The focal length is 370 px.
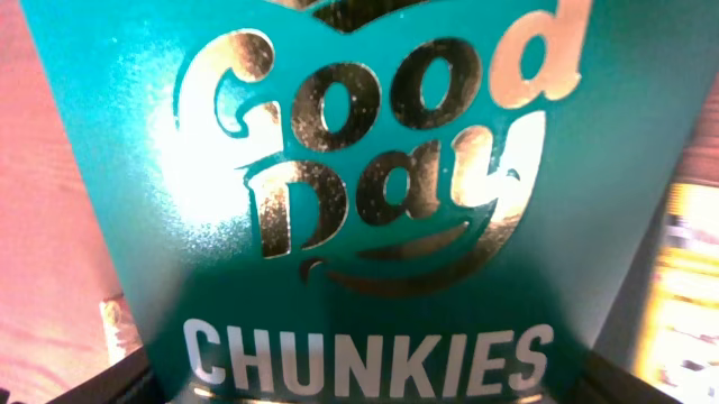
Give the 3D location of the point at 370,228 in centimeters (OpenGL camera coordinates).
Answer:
(0.2, -0.4, -4.8)

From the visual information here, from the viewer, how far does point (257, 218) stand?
0.048 m

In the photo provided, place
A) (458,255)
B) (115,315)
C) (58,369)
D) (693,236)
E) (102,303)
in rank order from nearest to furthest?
(458,255) → (693,236) → (115,315) → (102,303) → (58,369)

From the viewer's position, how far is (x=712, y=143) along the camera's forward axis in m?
0.213

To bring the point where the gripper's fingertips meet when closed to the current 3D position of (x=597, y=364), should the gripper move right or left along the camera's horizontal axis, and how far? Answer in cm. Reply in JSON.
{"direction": "right", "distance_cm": 4.2}

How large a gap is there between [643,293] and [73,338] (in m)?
0.560

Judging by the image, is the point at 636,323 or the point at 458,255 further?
the point at 636,323

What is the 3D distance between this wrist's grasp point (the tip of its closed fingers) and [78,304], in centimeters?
46.7

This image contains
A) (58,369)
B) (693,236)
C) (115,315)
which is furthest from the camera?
(58,369)

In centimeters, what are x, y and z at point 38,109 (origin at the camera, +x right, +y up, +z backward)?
(-36.6, 10.5, -41.6)

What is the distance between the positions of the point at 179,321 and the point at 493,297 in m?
0.047

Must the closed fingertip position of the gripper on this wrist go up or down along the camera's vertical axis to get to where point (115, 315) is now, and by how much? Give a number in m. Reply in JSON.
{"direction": "down", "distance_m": 0.083}

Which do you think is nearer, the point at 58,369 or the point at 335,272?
the point at 335,272

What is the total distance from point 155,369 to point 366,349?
0.038m

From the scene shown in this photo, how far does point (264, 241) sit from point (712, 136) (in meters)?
0.279

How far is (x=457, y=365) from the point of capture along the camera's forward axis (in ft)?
0.183

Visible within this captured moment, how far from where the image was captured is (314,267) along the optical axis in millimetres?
50

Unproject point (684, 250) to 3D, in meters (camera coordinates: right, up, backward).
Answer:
(0.189, -0.029, -0.207)

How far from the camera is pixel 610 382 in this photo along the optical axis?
0.057m

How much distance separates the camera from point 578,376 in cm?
6.1

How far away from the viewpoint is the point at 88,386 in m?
0.057

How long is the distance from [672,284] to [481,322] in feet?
0.738

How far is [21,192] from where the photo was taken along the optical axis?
43.9 cm

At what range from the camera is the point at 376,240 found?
0.160ft

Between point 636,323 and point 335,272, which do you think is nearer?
point 335,272

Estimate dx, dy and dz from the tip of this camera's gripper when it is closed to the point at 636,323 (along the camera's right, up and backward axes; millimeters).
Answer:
(168, -39, -121)

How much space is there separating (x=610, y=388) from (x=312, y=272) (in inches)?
1.95
